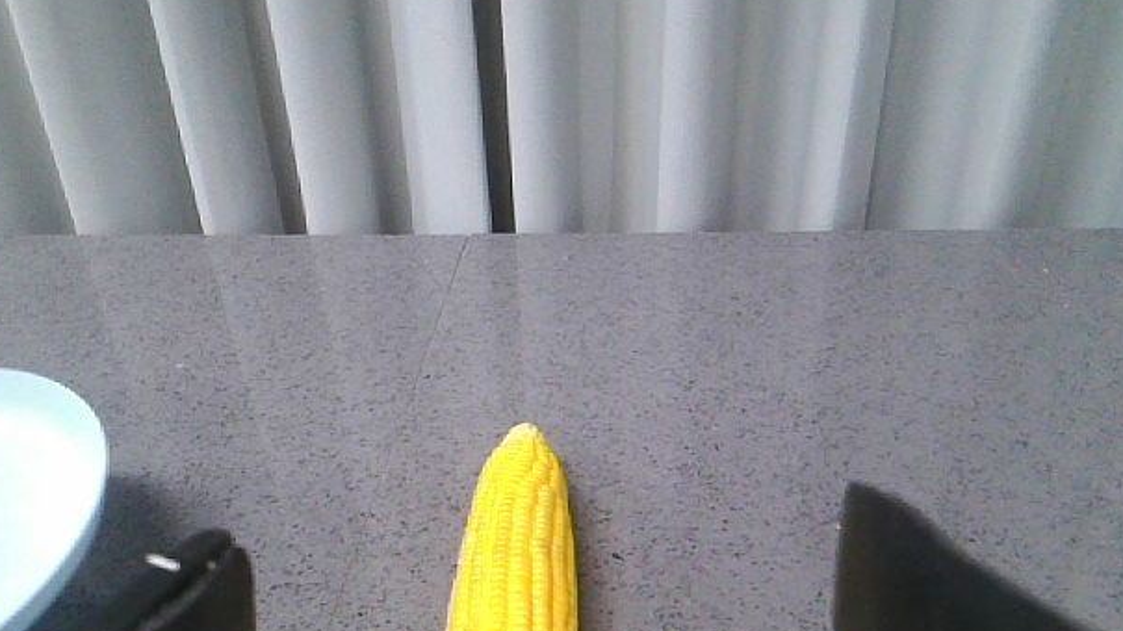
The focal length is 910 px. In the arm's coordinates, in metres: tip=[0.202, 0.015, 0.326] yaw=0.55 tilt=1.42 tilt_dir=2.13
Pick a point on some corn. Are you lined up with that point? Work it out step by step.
Corn: pixel (511, 602)
Spot straight below the gripper: below the picture
Offset right in the picture: about -0.027 m
Offset up in the picture: about 0.162 m
Picture right, in the arm's axes = (cos(yaw), sin(yaw)) = (cos(0.55), sin(0.55)) = (0.853, 0.523)
Picture up, in the arm's axes = (-sin(yaw), cos(yaw)) = (-0.523, 0.853)
Move = offset right * picture right + offset up * picture up = -0.027 * (0.853, 0.523) + 0.162 * (-0.523, 0.853) = (-0.108, 0.124) m
Goal = tip + move = (0.202, 0.015) + (-0.108, 0.124) = (0.094, 0.139) m
Distance to move = sqrt((-0.108)^2 + 0.124^2) = 0.164 m
Lined up (within 0.02 m)? 0.164 >= 0.02, so no
